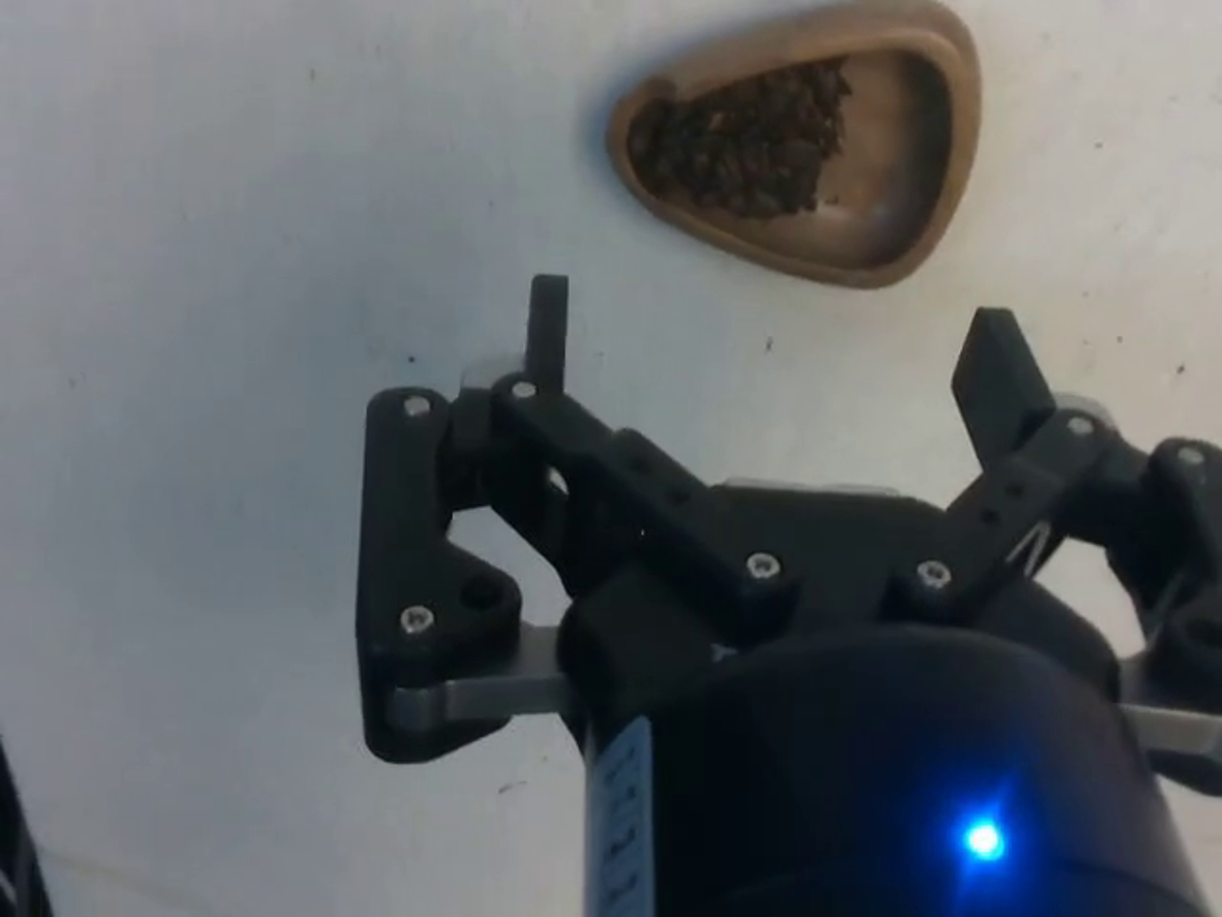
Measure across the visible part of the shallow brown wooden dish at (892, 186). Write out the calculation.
Actual size ≈ 9.9 cm
Opposite edges: (608, 144), (976, 144)
Apparent size = 976 - 608 = 368 px
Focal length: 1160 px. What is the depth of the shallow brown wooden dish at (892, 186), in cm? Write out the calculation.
Depth = focal length * actual size / apparent size = 1160 * 9.9 / 368 = 31.2 cm
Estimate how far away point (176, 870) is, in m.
0.576
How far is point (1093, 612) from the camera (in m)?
0.416
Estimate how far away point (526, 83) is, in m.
0.318
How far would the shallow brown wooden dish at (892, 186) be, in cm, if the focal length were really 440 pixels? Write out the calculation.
Depth = focal length * actual size / apparent size = 440 * 9.9 / 368 = 11.8 cm
